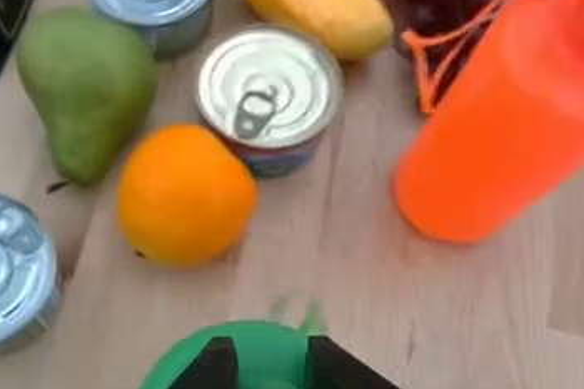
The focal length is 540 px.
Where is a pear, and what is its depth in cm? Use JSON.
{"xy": [84, 57], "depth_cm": 28.8}
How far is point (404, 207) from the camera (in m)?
0.328
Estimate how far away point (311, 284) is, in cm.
31.8
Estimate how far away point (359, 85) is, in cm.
36.5
